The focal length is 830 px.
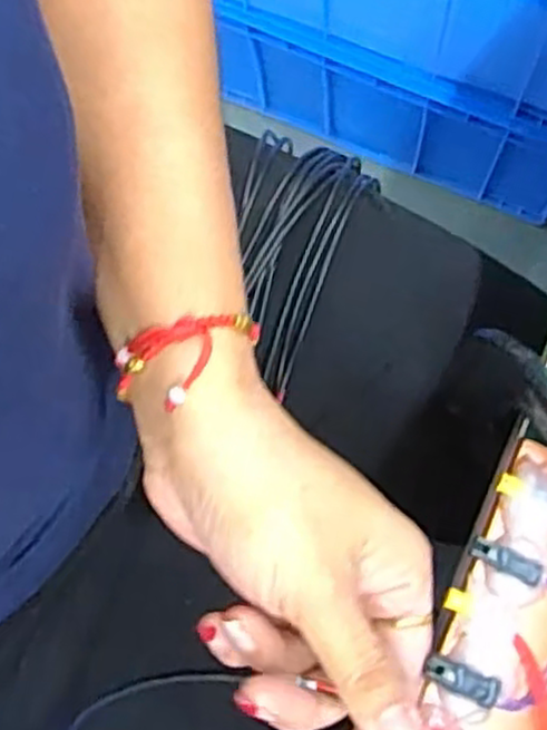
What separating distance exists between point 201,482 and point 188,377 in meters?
0.034

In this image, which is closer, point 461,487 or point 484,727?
point 484,727

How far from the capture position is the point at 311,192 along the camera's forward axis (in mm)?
484

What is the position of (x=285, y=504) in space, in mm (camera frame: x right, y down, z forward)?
(4, 44, 263)

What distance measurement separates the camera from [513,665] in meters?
0.288

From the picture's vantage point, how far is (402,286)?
0.445 metres

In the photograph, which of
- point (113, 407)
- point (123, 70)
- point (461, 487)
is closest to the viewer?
point (123, 70)

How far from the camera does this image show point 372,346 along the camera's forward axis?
44.6cm

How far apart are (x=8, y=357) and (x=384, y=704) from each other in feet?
0.523

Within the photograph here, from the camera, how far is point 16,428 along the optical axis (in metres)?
0.272

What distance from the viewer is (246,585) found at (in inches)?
10.68

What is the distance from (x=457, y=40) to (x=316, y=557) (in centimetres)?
69.2

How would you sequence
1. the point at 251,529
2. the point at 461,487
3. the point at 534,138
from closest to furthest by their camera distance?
the point at 251,529 < the point at 461,487 < the point at 534,138

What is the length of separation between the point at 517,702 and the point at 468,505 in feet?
0.474

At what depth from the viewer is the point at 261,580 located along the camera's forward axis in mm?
267

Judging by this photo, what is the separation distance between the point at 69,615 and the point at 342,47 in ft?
2.270

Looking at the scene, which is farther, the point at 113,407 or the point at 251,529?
the point at 113,407

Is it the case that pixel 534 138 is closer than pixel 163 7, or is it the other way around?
pixel 163 7

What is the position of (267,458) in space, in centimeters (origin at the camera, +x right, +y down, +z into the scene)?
(-0.1, 3.0, 26.8)

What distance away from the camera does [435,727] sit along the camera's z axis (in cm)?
28.1

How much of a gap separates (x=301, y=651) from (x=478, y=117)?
0.743 meters

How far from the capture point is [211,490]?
26.9cm

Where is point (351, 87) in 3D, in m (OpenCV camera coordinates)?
(0.097, -0.341, 1.017)
